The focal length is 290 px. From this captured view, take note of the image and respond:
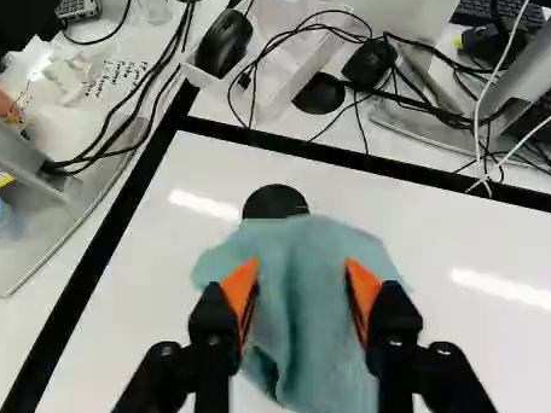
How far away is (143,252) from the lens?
0.373m

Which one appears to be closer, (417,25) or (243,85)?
(243,85)

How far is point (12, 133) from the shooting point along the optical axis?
0.347 m

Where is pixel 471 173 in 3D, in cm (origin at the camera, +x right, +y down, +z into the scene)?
(27.6, -4.7, 38.7)

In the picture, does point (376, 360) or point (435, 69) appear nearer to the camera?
point (376, 360)

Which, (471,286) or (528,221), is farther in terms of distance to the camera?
(528,221)

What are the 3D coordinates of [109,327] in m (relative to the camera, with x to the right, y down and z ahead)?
(-0.189, 0.139, 0.338)

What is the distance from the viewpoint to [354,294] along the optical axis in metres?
0.147

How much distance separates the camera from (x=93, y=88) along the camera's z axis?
0.551 meters

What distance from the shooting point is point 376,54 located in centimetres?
44.0

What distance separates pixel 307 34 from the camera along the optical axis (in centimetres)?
43.6

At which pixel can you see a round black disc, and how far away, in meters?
[276, 202], 0.389 meters

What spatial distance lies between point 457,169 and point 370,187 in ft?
0.424

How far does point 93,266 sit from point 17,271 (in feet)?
0.327

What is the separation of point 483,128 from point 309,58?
0.266m

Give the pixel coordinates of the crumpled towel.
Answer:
[317,330]

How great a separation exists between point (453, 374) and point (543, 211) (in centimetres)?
40.0

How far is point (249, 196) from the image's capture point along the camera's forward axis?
1.299 feet

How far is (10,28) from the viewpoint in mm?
383
